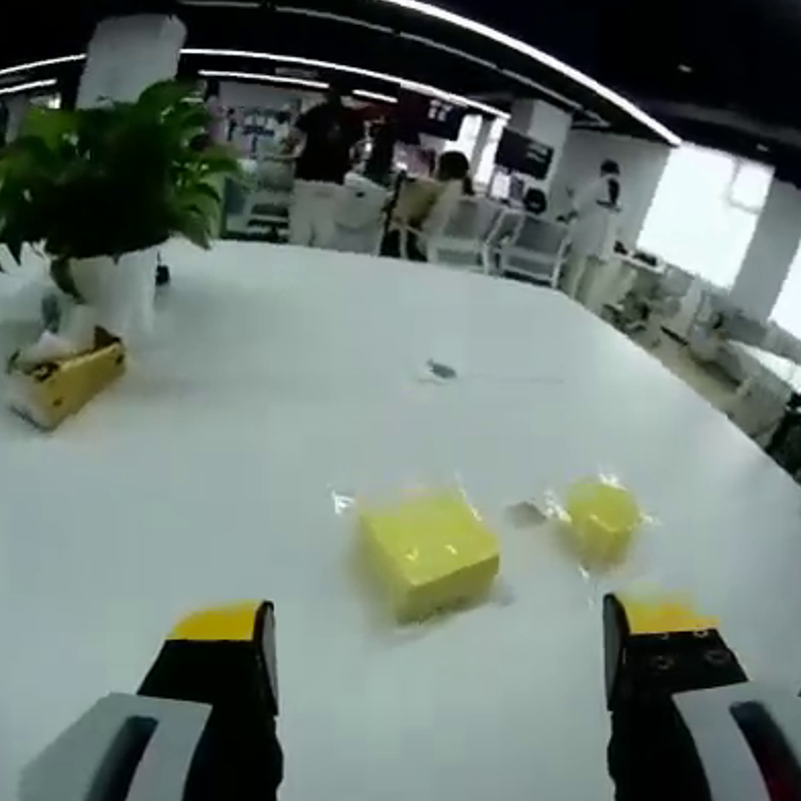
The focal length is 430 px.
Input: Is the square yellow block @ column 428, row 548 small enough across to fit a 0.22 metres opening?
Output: yes
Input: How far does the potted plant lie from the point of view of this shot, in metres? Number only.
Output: 0.30
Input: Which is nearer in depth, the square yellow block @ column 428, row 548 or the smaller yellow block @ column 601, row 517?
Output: square yellow block
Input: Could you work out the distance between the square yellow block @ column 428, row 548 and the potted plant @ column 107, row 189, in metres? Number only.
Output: 0.46
